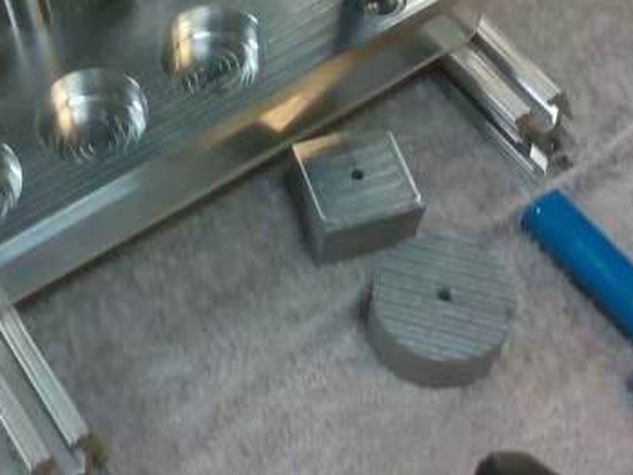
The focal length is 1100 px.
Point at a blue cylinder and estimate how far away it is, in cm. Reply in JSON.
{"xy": [557, 223], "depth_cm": 41.1}
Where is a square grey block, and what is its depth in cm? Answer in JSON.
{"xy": [360, 203], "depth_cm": 40.3}
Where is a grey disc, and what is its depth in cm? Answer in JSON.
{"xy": [445, 294], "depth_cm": 38.6}
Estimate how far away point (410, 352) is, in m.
0.38
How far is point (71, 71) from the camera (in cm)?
40.6
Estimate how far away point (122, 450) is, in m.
0.39
